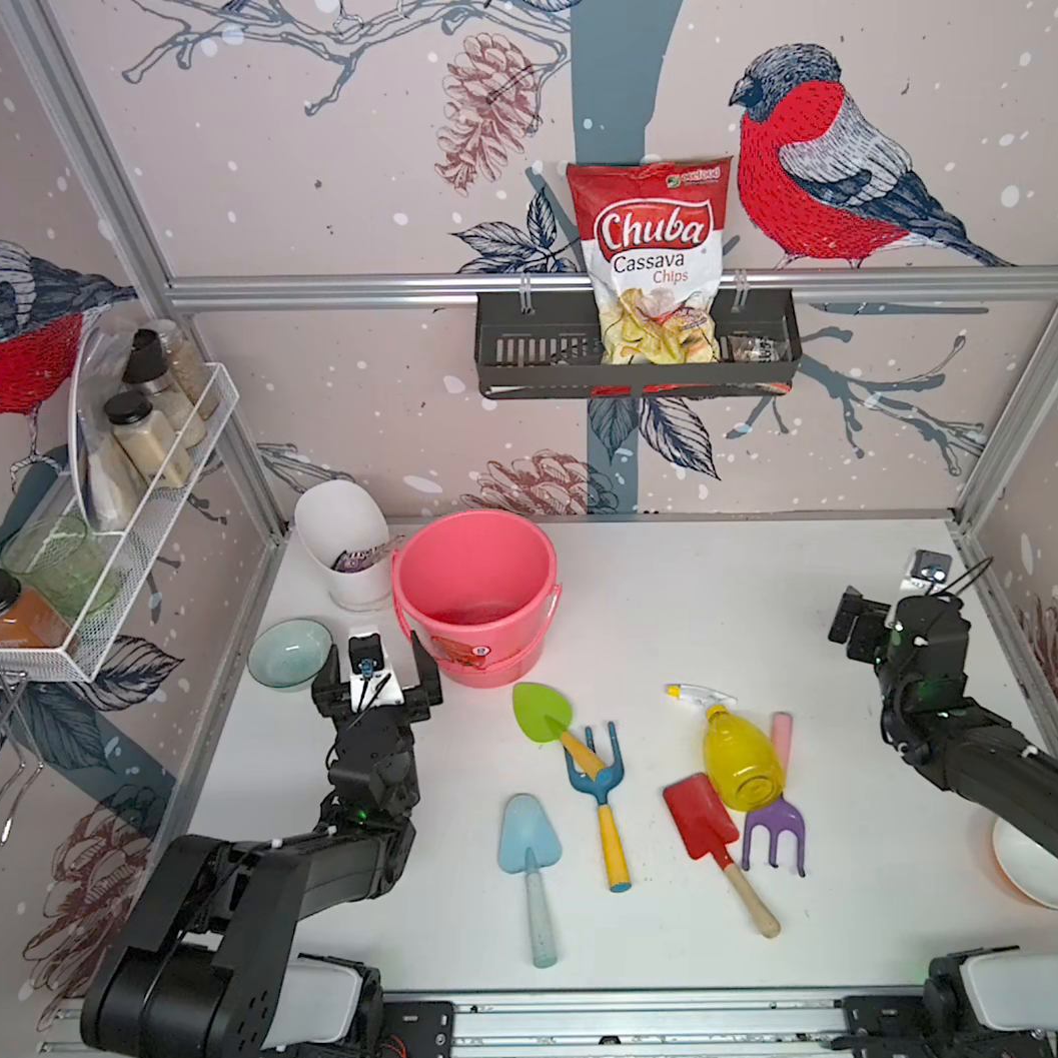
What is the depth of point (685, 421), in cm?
116.9
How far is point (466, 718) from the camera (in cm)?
99.6
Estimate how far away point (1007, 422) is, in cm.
113.5
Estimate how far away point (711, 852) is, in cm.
87.5
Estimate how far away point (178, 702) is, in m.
1.010
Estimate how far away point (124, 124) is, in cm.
80.7
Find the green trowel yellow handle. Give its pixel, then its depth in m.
(544, 714), 1.000 m
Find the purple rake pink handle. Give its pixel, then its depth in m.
(780, 820), 0.891 m
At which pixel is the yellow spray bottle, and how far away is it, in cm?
(745, 771), 85.1 cm
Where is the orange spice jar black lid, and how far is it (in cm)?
(3, 611), 60.3 cm
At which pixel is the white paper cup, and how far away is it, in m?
(342, 525), 1.050 m
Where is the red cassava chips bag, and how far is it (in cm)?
(651, 229), 81.3 cm
